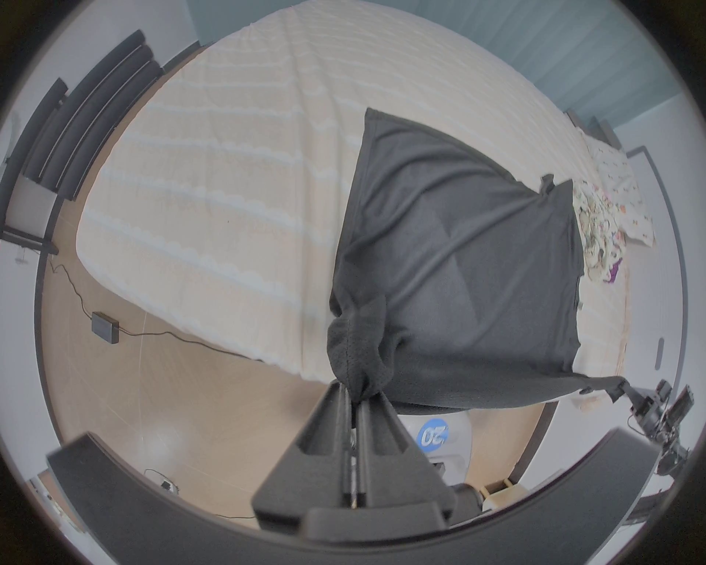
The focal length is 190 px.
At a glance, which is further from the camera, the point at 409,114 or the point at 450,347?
the point at 409,114

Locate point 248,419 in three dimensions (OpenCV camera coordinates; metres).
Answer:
(-0.370, 0.491, 0.546)

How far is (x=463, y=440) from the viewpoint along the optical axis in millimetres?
399

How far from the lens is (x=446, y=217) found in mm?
225

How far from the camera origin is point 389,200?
0.698 ft

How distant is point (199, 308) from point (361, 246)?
0.20 m

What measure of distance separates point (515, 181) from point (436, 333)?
0.33 meters

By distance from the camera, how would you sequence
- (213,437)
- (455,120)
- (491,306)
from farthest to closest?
1. (213,437)
2. (455,120)
3. (491,306)

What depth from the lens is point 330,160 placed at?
8.39 inches

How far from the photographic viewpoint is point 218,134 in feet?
0.65

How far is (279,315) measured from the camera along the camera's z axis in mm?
195

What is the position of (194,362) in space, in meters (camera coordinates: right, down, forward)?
(-0.556, 0.283, 0.531)

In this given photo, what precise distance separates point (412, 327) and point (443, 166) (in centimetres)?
23.0

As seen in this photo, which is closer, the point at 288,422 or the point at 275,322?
the point at 275,322

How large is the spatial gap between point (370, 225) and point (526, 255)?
0.910 ft

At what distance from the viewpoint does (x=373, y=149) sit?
21.9 centimetres

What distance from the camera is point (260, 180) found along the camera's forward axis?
0.660 ft

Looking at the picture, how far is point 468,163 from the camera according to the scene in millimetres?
244

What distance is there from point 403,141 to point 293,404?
76.0cm

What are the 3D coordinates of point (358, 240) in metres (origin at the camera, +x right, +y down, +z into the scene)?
(0.008, -0.046, 0.203)

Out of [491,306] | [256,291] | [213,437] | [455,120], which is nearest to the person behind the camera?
[256,291]

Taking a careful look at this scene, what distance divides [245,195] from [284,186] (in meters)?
0.05

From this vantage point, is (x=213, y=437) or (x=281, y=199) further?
(x=213, y=437)
